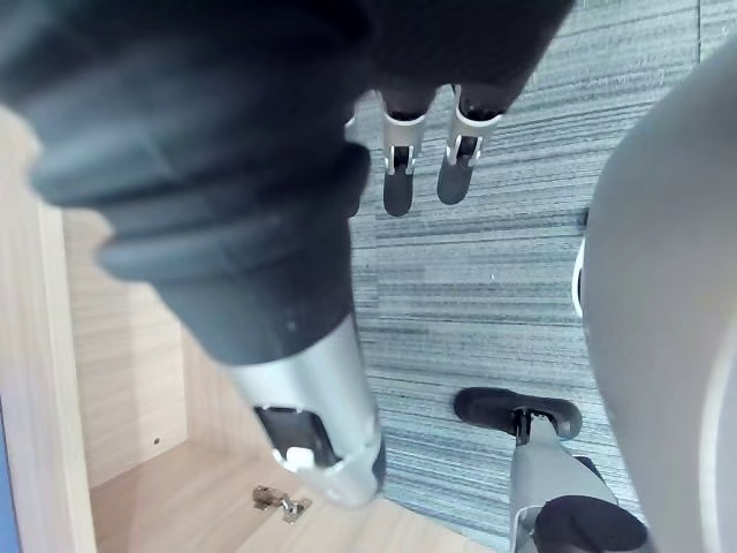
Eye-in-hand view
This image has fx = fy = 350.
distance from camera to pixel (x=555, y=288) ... 52.6 cm.
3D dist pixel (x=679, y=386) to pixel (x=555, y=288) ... 48.8 cm.
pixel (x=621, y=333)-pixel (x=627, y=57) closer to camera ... Pixel (x=621, y=333).
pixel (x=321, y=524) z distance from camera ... 54.3 cm.
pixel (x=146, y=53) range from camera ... 3.8 cm.
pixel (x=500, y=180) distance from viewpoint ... 54.5 cm.
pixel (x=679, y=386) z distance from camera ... 8.8 cm.
